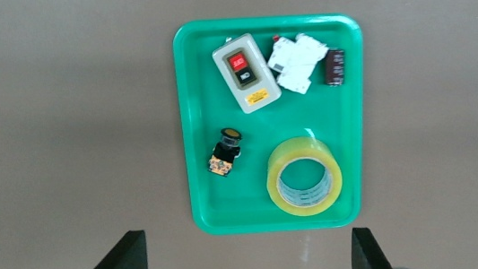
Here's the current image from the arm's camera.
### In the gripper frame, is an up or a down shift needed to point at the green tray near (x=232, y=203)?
Down.

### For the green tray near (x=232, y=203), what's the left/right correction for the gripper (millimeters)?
Left: 56 millimeters.

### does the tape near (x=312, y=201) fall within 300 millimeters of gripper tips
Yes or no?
No.

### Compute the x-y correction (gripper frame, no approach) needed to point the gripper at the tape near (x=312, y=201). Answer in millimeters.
Right: 70 millimeters, then down: 118 millimeters.

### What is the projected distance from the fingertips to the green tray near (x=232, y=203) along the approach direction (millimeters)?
395 millimeters.

